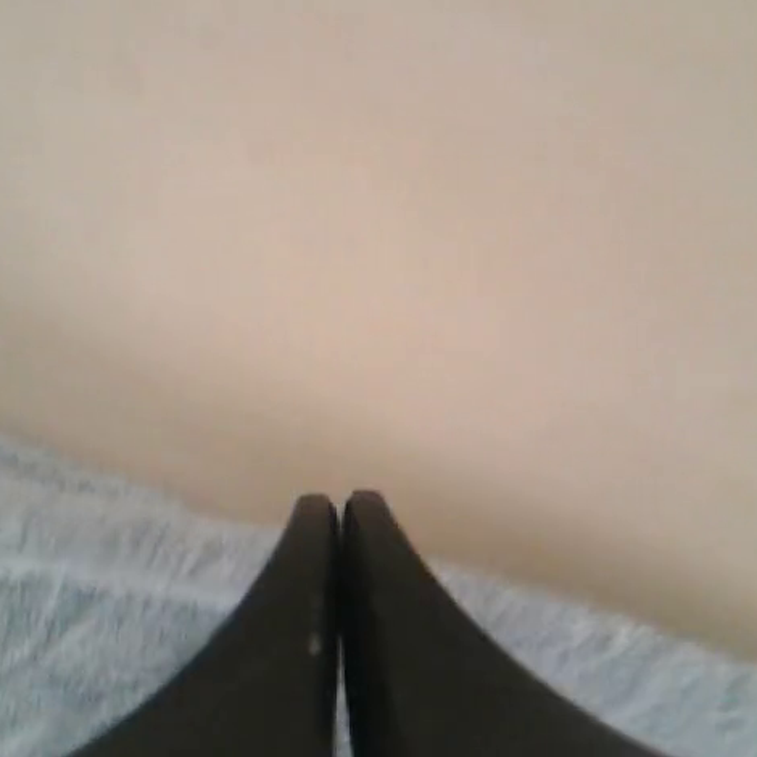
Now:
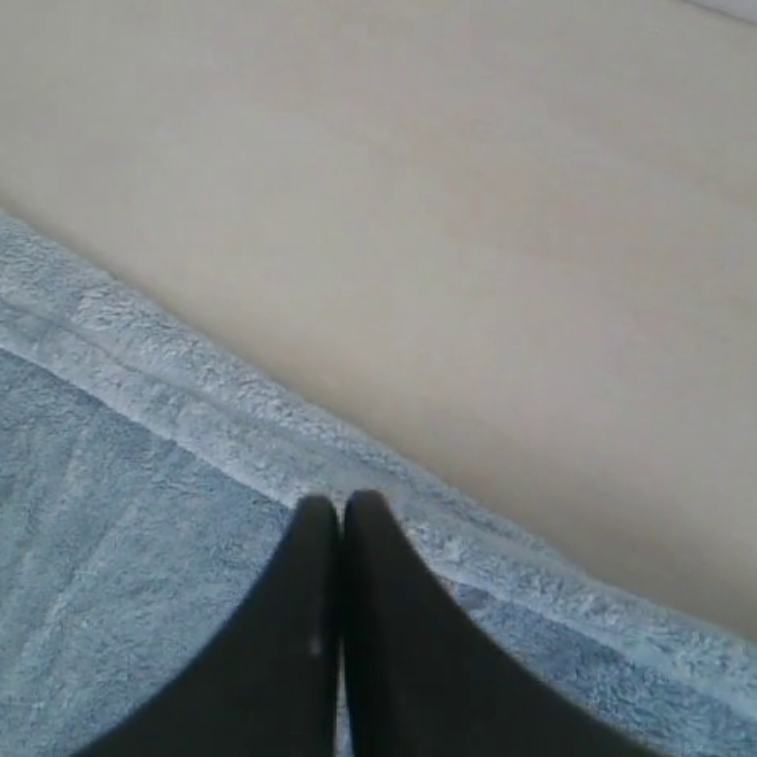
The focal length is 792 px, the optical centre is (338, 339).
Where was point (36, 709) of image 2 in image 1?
out of view
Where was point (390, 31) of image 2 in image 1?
out of view
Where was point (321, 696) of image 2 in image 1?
on the gripper
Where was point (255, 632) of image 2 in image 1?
on the gripper
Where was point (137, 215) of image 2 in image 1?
out of view
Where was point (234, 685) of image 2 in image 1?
on the gripper
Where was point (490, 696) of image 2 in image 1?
on the gripper
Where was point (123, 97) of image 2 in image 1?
out of view
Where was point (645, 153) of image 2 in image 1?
out of view
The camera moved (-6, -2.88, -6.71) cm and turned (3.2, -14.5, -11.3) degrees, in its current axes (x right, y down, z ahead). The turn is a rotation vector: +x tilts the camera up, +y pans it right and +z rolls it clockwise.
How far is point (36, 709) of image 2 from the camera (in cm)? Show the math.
In image 1: out of view, so can't triangulate
Estimated depth ≈ 28.7 cm
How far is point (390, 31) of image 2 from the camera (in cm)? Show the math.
In image 1: out of view, so can't triangulate
Estimated depth ≈ 34.7 cm
